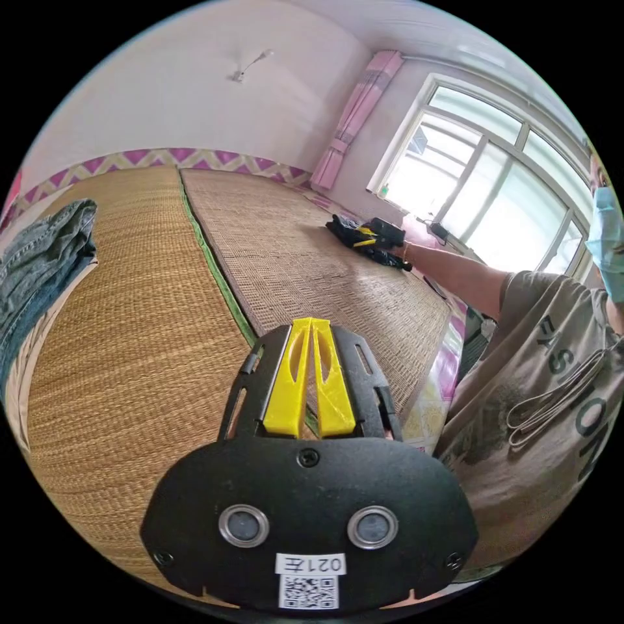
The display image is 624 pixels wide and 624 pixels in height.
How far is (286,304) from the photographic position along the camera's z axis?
1.283ft

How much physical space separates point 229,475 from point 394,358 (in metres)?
0.45

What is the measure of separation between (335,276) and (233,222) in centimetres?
42.7

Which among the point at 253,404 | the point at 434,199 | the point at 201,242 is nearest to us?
the point at 253,404

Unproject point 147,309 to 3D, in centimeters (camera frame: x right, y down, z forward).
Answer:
(-28.1, -1.7, 23.6)

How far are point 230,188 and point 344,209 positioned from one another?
1.33 meters

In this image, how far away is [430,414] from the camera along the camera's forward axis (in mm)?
350

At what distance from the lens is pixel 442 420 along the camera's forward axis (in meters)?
0.35

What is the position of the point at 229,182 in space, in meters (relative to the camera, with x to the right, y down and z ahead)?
(-0.624, -1.026, 1.067)

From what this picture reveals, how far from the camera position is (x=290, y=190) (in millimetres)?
1542

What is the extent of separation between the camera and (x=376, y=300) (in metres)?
0.58

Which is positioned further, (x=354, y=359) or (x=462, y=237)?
(x=462, y=237)

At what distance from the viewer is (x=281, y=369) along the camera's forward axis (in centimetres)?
8.5

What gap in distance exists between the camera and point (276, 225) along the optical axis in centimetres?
71.0

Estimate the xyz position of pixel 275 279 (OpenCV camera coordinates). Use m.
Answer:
(-0.091, -0.095, 0.438)

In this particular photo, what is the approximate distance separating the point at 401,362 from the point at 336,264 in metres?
0.40

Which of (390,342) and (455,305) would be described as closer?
(390,342)

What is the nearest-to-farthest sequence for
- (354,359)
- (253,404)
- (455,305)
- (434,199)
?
1. (253,404)
2. (354,359)
3. (455,305)
4. (434,199)

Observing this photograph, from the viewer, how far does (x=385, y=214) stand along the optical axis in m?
1.74

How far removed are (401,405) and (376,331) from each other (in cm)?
19.7

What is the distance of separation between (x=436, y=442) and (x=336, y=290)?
18.67 inches

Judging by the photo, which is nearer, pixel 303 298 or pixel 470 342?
pixel 303 298

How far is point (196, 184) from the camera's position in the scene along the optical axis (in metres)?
0.81
